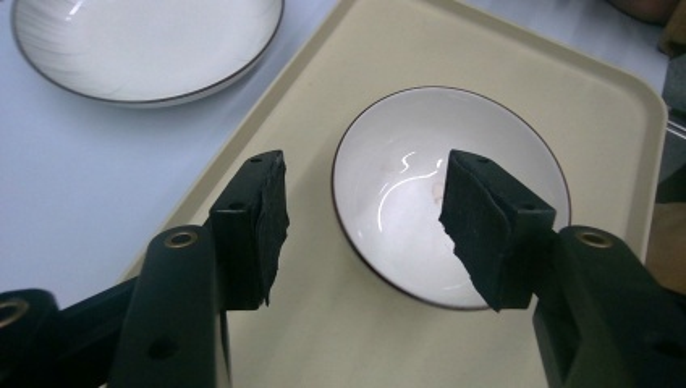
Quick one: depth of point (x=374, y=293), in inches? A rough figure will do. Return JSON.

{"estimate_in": 8}

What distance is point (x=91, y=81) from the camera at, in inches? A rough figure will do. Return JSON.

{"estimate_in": 9}

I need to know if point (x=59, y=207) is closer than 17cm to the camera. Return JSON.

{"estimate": false}

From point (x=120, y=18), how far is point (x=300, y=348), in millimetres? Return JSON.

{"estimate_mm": 279}

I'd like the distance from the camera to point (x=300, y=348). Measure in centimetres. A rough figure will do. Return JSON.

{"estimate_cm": 19}

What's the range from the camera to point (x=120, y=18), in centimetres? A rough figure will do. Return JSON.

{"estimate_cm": 27}

